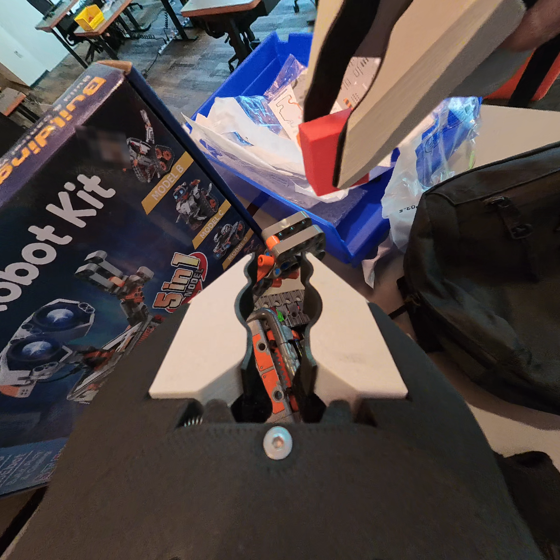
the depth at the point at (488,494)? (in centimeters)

4.5 centimeters.

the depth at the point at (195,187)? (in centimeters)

17.1 centimeters.

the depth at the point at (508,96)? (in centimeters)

133.2 centimeters.

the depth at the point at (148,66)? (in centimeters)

348.7 centimeters.

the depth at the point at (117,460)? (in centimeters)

5.0 centimeters.

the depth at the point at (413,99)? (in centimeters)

7.1 centimeters.

